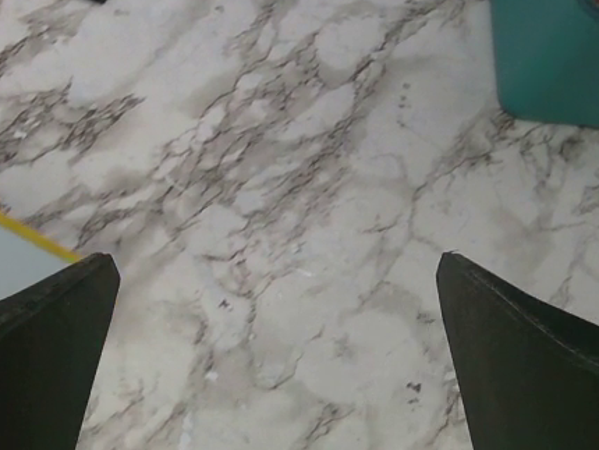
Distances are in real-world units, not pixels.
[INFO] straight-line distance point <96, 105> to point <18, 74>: 6.6 centimeters
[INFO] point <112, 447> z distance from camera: 33.7 centimeters
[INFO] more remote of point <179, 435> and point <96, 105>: point <96, 105>
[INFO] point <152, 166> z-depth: 39.5 centimeters
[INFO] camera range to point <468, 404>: 12.7 centimeters
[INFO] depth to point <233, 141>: 40.7 centimeters
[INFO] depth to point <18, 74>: 40.8 centimeters
